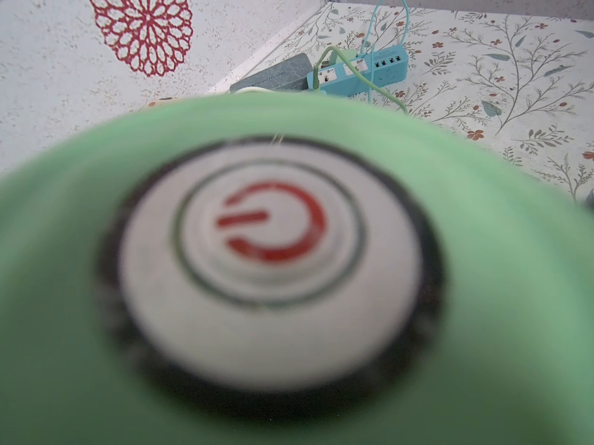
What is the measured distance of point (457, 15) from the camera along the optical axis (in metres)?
0.46

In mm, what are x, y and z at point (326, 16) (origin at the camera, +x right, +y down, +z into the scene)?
(64, -435, 565)

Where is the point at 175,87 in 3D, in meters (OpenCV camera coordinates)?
(-0.245, -0.253, 0.476)

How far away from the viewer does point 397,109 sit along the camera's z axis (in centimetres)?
38.6

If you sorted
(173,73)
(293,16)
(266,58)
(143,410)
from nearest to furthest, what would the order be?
1. (143,410)
2. (173,73)
3. (266,58)
4. (293,16)

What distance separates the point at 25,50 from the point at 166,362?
1.572 feet

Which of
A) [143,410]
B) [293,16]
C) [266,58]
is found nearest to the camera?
[143,410]

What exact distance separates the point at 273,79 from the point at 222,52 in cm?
17.0

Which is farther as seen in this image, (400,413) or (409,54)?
(409,54)

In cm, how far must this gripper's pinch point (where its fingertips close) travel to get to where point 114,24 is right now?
52.1

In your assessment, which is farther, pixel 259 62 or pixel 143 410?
pixel 259 62

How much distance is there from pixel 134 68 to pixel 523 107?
585 mm

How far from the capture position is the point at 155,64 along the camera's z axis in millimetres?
433

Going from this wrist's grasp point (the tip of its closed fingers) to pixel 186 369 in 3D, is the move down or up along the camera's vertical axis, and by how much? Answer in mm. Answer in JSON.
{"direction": "down", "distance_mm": 19}

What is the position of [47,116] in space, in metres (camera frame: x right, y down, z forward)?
(-0.389, -0.155, 0.350)

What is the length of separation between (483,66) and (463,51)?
44 mm

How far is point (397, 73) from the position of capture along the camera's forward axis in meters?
0.40

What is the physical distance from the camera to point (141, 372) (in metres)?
0.12

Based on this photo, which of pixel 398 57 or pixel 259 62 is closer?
pixel 398 57

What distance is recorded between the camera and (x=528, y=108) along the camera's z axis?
0.34 metres

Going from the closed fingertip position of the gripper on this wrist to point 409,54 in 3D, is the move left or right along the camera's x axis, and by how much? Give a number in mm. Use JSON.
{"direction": "right", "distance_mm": 197}

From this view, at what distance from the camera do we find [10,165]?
1.116 ft

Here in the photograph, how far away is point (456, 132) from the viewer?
0.34 meters

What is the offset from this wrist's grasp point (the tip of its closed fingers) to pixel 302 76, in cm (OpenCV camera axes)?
(1.5, -28.8, 33.8)

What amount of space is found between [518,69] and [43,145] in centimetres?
71.2

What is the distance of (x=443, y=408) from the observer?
0.11 m

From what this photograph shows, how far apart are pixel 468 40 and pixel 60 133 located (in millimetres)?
673
